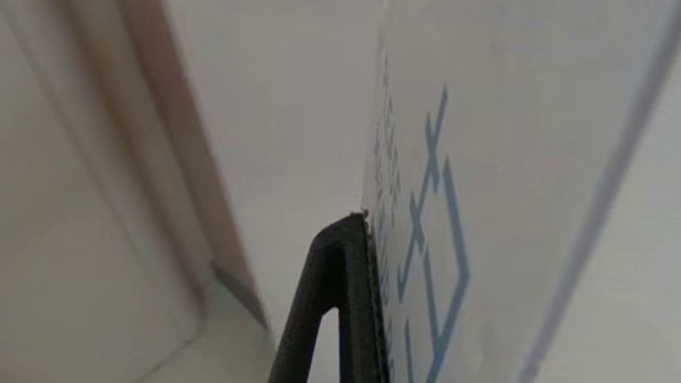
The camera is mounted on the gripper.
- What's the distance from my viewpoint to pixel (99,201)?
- Estimated at 87.4 centimetres.
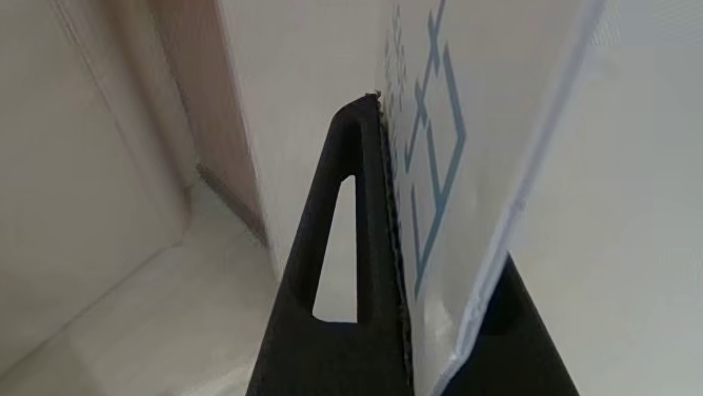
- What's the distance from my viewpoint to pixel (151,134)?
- Estimated at 92.1 centimetres.
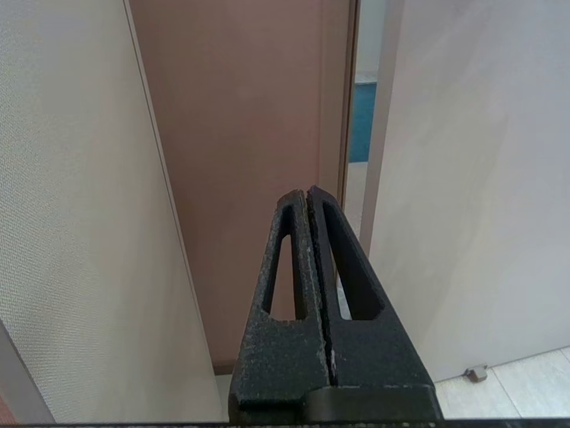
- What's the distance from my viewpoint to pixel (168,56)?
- Estimated at 58.5 centimetres.
